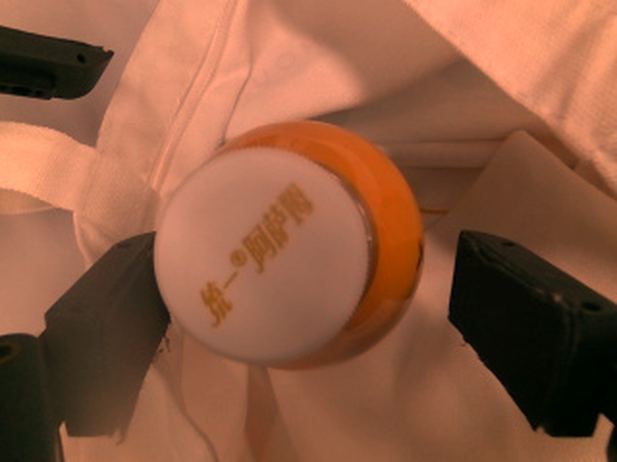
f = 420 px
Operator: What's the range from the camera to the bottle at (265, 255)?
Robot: about 2.1 inches
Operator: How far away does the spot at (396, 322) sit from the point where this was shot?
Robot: about 3.6 inches
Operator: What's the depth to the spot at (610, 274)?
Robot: about 4.7 inches
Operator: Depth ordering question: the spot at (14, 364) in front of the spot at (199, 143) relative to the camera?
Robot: yes
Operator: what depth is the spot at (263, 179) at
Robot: about 2.1 inches
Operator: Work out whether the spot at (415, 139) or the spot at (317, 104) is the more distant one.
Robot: the spot at (415, 139)
